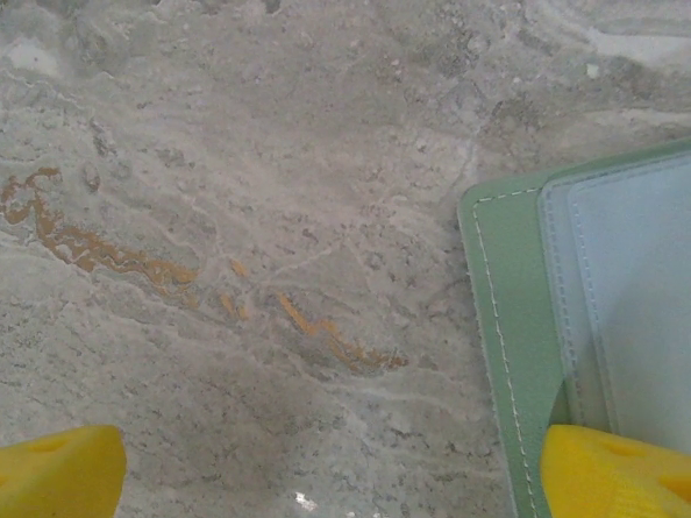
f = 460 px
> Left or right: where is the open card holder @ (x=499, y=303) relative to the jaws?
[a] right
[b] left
[a] right
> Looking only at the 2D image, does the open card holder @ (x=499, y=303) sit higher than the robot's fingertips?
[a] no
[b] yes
[b] yes
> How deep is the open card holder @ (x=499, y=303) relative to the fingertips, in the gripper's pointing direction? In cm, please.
1.6 cm
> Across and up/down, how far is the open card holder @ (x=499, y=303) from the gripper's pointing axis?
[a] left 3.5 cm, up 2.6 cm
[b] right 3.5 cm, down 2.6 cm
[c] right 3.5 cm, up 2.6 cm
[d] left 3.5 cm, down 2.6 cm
[c] right 3.5 cm, up 2.6 cm
